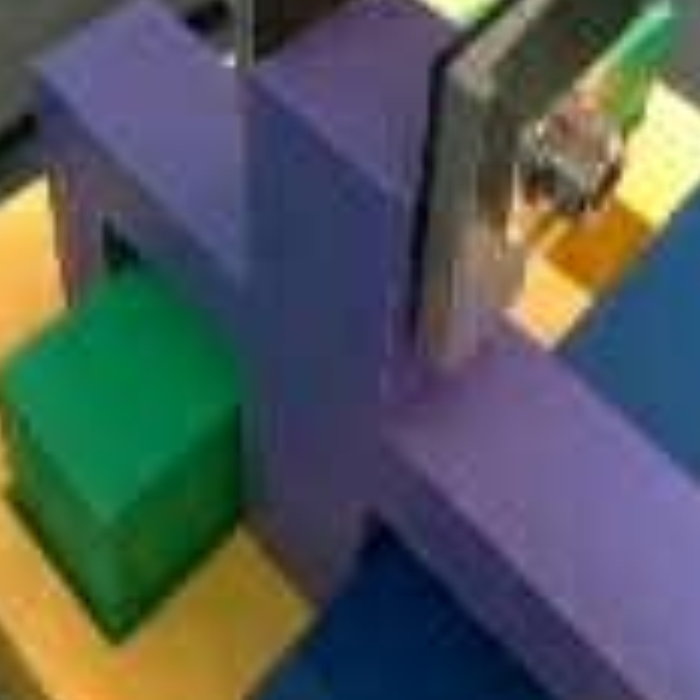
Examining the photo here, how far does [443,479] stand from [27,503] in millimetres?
96

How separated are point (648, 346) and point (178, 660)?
109 mm

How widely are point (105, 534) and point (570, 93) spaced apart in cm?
10.1

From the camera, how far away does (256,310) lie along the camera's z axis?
0.16 metres

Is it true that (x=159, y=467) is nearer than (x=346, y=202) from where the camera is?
No

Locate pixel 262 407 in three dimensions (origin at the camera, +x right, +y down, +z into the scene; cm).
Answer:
(-1.6, 0.8, 17.5)

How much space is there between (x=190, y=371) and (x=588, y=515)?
0.08 metres

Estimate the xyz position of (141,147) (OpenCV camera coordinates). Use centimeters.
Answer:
(-3.9, -2.8, 17.8)

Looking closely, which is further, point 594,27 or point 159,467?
point 159,467

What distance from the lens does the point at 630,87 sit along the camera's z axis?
0.906 ft

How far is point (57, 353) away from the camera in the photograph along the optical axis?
0.18 m

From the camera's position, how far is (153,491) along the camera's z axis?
17.2 cm

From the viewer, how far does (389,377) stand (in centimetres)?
14.4

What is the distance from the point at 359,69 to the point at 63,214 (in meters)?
0.09

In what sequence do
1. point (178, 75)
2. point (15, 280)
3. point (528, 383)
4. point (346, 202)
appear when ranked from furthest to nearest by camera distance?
point (15, 280) > point (178, 75) > point (528, 383) > point (346, 202)

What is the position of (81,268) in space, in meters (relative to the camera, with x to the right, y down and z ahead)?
(-0.061, -0.014, 0.212)

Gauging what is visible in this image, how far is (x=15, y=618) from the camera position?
0.18 meters

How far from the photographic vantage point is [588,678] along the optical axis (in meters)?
0.14

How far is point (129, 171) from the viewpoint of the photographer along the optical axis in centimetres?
17.6

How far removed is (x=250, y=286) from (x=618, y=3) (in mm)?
77

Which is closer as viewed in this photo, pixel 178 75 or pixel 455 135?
pixel 455 135

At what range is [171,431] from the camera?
0.580 ft

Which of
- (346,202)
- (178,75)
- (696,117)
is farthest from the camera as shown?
(696,117)
